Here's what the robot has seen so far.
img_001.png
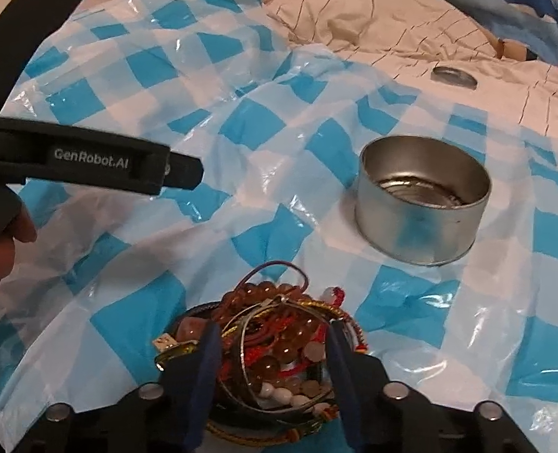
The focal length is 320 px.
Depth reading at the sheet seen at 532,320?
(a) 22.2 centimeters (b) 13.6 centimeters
(b) 13.6 centimeters
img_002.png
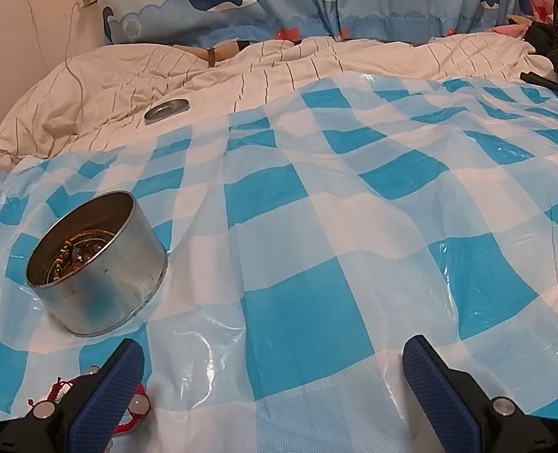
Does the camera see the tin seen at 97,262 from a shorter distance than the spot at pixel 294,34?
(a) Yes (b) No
(a) Yes
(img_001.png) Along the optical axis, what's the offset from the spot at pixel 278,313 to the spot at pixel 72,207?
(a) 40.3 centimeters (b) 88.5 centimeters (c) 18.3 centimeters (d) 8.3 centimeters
(d) 8.3 centimeters
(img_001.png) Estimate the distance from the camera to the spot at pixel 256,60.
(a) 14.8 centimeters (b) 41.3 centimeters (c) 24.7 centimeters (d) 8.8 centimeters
(b) 41.3 centimeters
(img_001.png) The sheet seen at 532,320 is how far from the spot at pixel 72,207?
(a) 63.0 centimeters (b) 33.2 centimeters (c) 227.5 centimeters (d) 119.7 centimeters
(b) 33.2 centimeters
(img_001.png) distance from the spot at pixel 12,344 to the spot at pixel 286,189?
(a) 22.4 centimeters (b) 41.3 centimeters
(a) 22.4 centimeters
